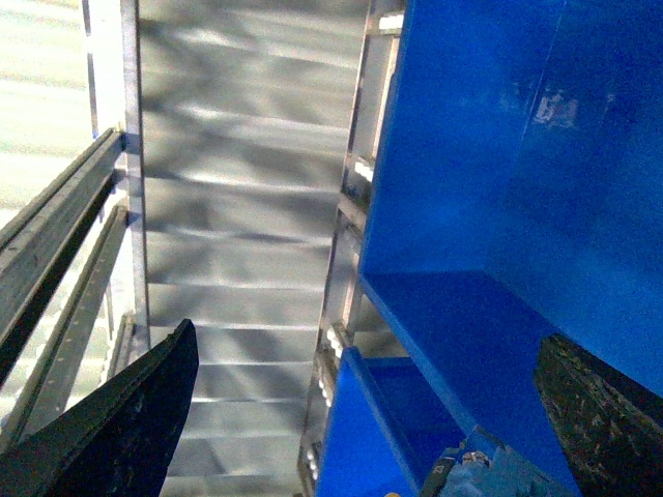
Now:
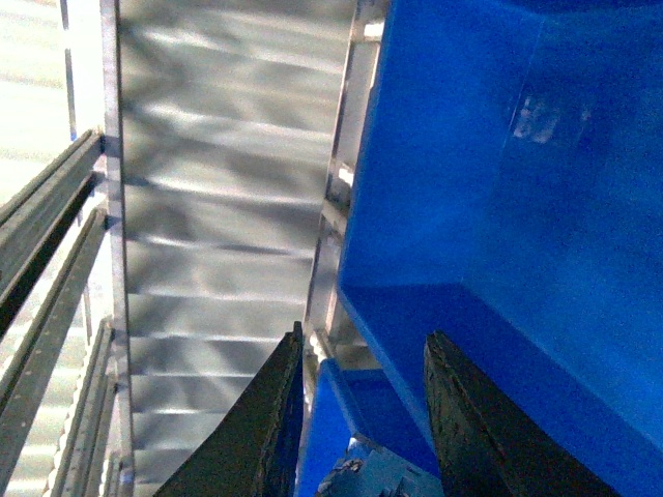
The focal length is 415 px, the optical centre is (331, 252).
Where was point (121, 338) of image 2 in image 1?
[142, 332]
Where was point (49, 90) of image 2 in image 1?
[71, 91]
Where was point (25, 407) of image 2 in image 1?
[57, 392]
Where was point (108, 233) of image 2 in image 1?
[129, 229]
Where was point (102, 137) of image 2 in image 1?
[122, 134]
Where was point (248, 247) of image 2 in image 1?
[265, 242]
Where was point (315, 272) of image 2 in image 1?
[332, 264]
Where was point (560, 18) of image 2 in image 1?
[582, 1]
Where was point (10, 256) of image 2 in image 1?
[44, 245]
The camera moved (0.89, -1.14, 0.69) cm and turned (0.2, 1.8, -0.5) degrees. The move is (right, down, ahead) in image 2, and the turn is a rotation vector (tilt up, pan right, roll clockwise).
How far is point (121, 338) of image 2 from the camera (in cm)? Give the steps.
In image 1: (142, 332)
Lens distortion: small
Without the rotation = (142, 332) rotated by (-0.2, -1.8, 0.5) degrees = (125, 333)
Parallax in y = 333 - 338 = -5 px, too small to triangulate
Estimated depth ≈ 108.9 cm
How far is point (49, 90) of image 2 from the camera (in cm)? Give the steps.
In image 1: (71, 91)
Lens distortion: small
Without the rotation = (71, 91) rotated by (-0.2, -1.8, 0.5) degrees = (54, 87)
Parallax in x = 54 - 49 = 5 px, too small to triangulate
Estimated depth ≈ 86.6 cm
